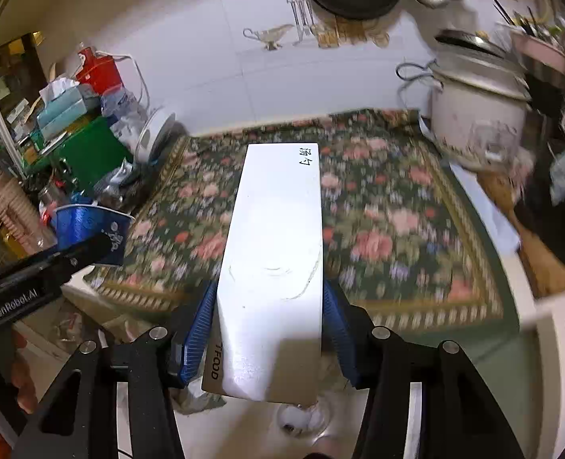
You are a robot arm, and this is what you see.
Need the camera-distance difference: point (475,236) minus point (120,231). (in centimetres)
approx. 15 cm

Along the viewing direction, how far away is point (241,125) (centimetres)?
approx. 69 cm

Tell me the distance between the camera and point (442,370). (in centimetres)
approx. 6 cm

How much distance separates the camera from point (451,76) (centimetres)?
approx. 32 cm

How much distance separates the camera from point (375,344) (centimetres)?
approx. 7 cm

How far apart, point to point, are point (442,370) and point (475,236) (centimetres)?
approx. 37 cm

Depth estimate for point (294,66), please. (in centimetres)
approx. 54 cm

